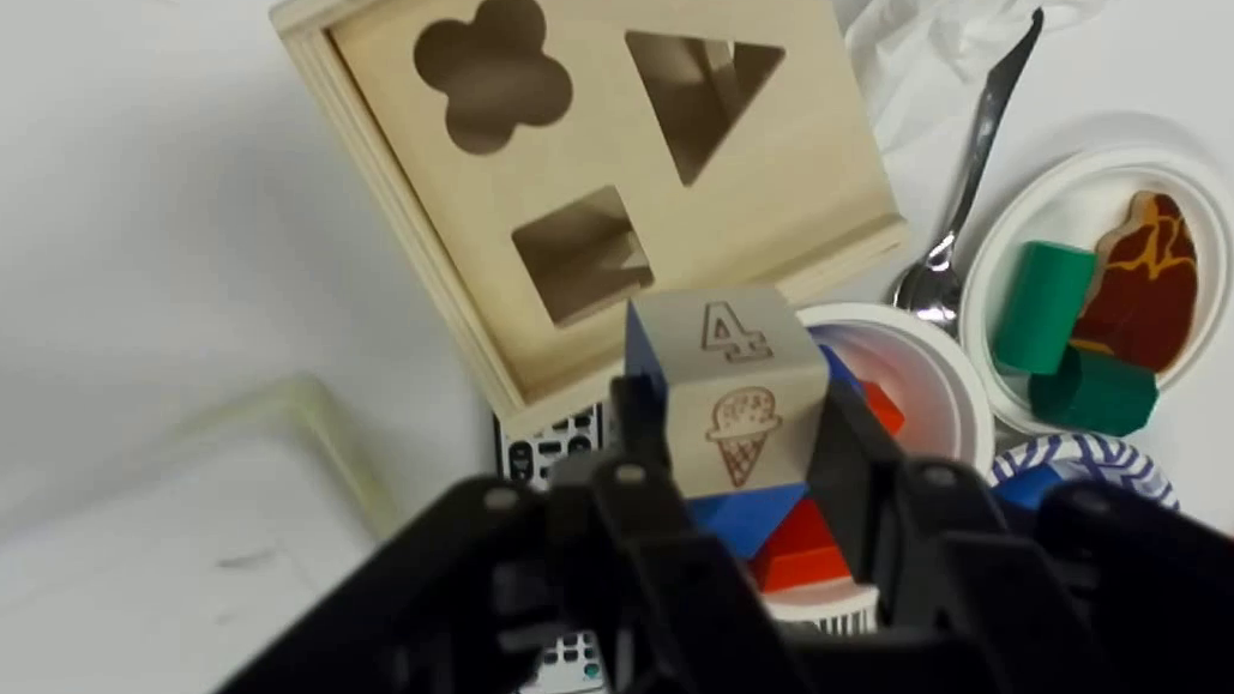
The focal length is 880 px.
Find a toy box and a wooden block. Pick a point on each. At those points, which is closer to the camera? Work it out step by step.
Toy box: pixel (597, 151), depth: about 26.5 cm
Wooden block: pixel (741, 439), depth: about 15.8 cm
Compare the depths: 15.8 < 26.5
Answer: wooden block
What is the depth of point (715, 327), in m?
0.17
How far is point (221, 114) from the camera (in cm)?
36.7
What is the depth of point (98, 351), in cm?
39.3
